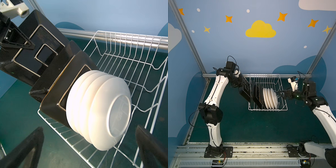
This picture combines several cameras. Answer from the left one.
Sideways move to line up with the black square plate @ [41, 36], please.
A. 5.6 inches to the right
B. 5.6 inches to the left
B.
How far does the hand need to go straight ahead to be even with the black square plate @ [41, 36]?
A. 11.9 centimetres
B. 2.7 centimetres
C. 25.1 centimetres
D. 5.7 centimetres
C.
